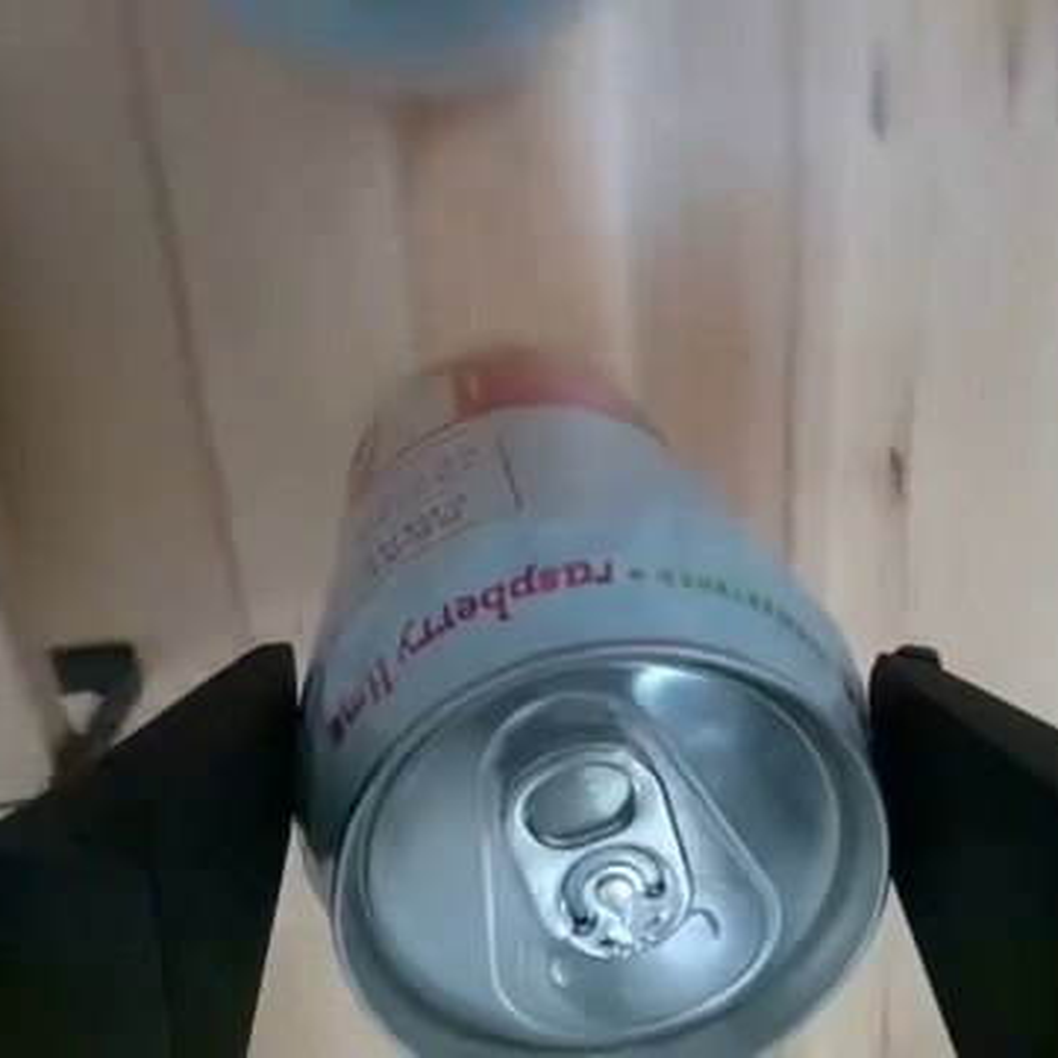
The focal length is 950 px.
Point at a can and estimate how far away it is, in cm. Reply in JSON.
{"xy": [592, 803], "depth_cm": 9.2}
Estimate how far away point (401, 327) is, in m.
0.19
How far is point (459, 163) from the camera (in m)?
0.18
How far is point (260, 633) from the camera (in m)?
0.21
